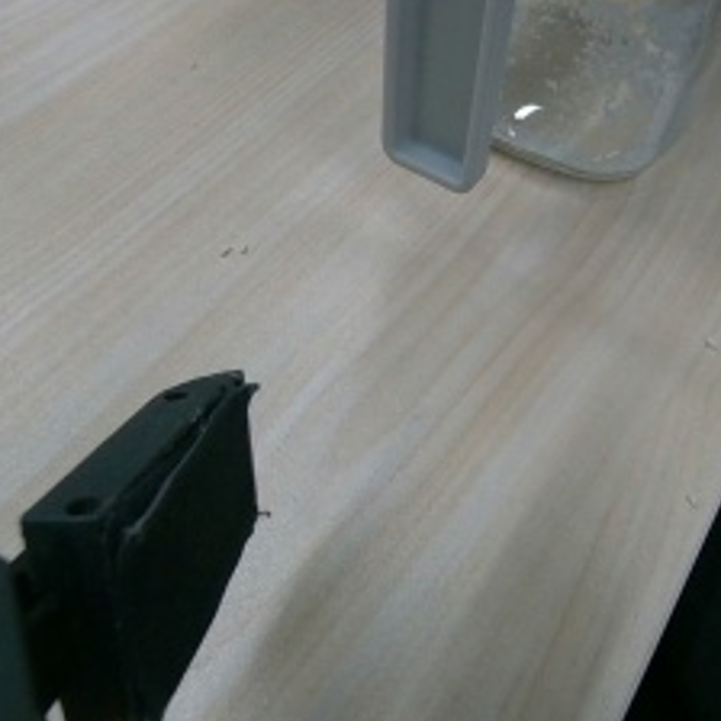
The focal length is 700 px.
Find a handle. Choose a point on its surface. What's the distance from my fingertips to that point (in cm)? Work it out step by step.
Where the fingertips would meet: at (520, 403), depth: about 11.4 cm
Handle: at (449, 17), depth: about 12.0 cm
Forward = object depth - fingertip depth = 12.0 - 11.4 = 0.6 cm
Right of the fingertips: about -1.2 cm
Down from the fingertips: about -6.6 cm
Total distance = sqrt(forward^2 + right^2 + down^2) = sqrt(0.6^2 + (-1.2)^2 + (-6.6)^2) = 6.7 cm
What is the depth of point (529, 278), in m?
0.161
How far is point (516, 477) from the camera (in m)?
0.135
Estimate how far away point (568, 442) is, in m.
0.140
